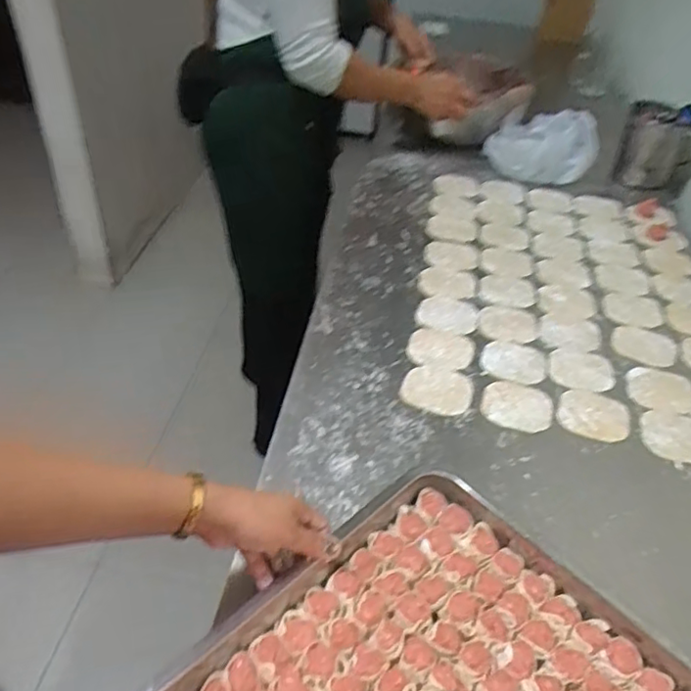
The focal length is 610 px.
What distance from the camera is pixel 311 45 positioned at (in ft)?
3.116

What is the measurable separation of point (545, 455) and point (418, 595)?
246 millimetres

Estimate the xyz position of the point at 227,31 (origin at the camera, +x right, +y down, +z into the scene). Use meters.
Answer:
(-0.212, -0.563, 1.100)

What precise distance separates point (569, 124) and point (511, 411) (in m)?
0.654

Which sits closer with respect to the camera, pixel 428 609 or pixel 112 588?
pixel 428 609

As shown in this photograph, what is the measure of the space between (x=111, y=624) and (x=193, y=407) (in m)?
0.841

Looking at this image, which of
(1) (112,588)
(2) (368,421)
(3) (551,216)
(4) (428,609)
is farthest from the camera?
(1) (112,588)

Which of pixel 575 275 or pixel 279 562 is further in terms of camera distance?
pixel 575 275

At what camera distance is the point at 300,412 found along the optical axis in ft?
2.333

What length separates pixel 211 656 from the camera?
1.539 ft

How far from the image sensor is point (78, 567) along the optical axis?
1.324 m

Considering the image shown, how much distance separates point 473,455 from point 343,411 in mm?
156

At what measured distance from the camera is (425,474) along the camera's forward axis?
1.962 ft

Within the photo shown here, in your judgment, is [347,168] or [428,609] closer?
[428,609]

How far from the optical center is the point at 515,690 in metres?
0.478

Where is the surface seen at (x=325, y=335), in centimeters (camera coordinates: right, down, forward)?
(-2.6, -1.4, 80.9)

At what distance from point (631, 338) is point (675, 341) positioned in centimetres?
6.2

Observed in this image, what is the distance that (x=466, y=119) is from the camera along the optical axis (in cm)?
117.0

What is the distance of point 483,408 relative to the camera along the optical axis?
730 millimetres

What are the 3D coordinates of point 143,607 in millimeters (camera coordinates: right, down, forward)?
(-446, 578, 1352)

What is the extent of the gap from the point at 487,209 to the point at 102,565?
1097 mm

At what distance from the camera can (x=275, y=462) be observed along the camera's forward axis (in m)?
0.661

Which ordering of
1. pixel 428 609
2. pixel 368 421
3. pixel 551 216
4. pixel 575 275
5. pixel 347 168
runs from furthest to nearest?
pixel 347 168 → pixel 551 216 → pixel 575 275 → pixel 368 421 → pixel 428 609
